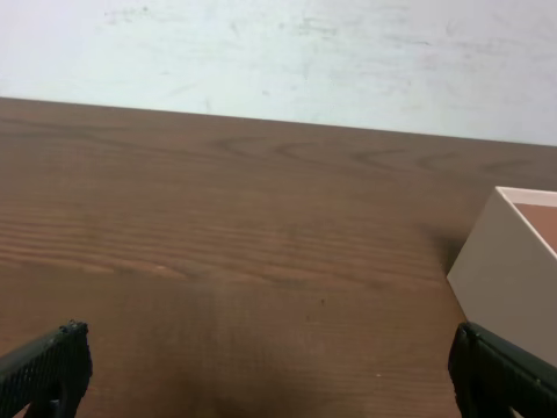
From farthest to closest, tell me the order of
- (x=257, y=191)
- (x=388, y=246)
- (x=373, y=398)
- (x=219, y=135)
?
(x=219, y=135) > (x=257, y=191) > (x=388, y=246) > (x=373, y=398)

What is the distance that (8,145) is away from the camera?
1.480ft

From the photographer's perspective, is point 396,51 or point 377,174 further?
point 396,51

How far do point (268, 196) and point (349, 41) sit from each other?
0.889ft

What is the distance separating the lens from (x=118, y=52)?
1.722 feet

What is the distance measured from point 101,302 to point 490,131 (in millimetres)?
631

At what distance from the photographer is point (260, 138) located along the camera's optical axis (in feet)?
1.78

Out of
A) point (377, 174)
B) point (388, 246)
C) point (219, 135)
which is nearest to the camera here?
point (388, 246)

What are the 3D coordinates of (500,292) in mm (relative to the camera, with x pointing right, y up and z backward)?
(161, -60, -276)

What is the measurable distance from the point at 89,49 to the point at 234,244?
1.243 ft

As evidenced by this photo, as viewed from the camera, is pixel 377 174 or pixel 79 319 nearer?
pixel 79 319

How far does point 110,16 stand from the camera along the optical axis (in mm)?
496

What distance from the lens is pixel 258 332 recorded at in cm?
28.2

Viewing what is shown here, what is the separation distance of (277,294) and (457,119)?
47.0 centimetres

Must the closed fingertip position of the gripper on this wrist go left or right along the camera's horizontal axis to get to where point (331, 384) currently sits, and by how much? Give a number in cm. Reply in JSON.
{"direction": "right", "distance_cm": 4.0}

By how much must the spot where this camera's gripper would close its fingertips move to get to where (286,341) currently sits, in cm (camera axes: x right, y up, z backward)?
(1.0, -6.4, -18.3)

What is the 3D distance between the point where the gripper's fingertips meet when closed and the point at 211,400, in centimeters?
17.1

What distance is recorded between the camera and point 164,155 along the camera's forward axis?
0.47 meters

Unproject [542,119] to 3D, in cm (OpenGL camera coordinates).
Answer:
(42.9, 14.7, -62.3)

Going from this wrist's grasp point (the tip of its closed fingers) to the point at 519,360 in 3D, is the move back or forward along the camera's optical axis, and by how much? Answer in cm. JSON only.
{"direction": "back", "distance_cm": 2.2}

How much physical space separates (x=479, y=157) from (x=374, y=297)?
0.38 metres

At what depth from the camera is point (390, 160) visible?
0.54m

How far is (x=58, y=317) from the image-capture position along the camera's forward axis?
26.9cm

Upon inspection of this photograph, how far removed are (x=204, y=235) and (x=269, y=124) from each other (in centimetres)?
27.9

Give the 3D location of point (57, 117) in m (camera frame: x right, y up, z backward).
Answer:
(-0.315, 0.130, -0.523)

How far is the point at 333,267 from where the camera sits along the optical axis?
1.145 feet

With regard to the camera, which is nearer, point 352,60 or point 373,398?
point 373,398
